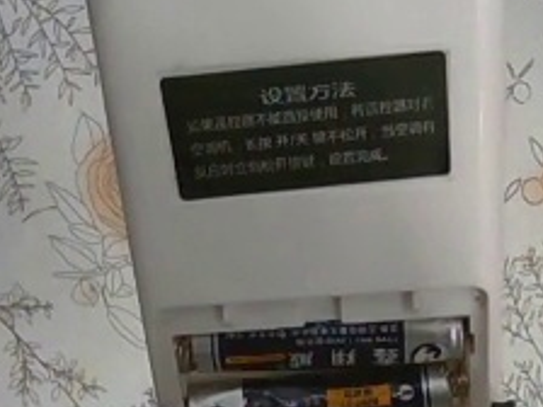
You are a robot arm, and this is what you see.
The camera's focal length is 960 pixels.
Does the dark label at [359, 119] have a width larger than 30 millimetres?
=> no
Can you estimate how long the dark label at [359, 119] is (millimetres)? Leave out the unit.
=> 36
Which one is closer up, the dark label at [359, 119] or the battery at [408, 396]?
=> dark label
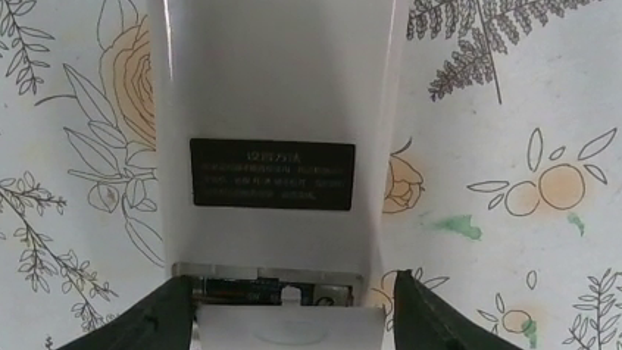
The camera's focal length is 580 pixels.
Can you estimate how long the small dark label at [236, 172] is (millimetres)? Leave out the unit.
=> 36
